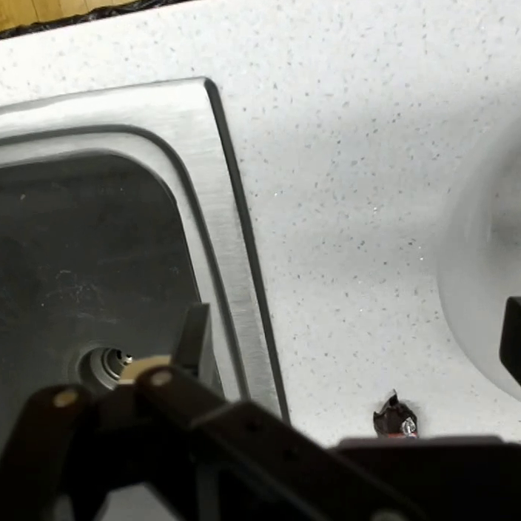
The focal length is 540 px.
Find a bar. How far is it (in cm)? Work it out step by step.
Pixel: (396, 420)
Edge pixels: (373, 413), (414, 413)
Span in the image = 414 - 373 = 41 px
Physical span ≈ 3.2 cm
Distance from the camera = focal length · physical span / span in the image = 540 · 3.2 / 41 = 42.1 cm
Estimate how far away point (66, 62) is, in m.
0.341
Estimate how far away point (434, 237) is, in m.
0.364
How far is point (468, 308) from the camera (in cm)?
37.2
